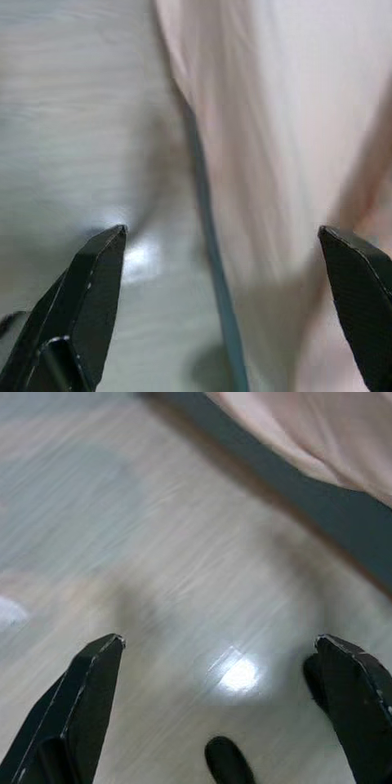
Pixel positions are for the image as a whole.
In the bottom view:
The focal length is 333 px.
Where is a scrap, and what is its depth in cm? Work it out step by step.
Location: (4, 611)
Edges: (4, 629), (9, 598)
Size in pixels = √((9 - 4)² + (629 - 598)²) = 31 px
Actual size ≈ 6.6 cm
Depth = focal length × actual size / size in pixels = 333 × 6.6 / 31 = 70.9 cm
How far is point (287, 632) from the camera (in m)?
0.646
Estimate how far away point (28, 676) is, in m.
0.668
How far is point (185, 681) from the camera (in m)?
0.627
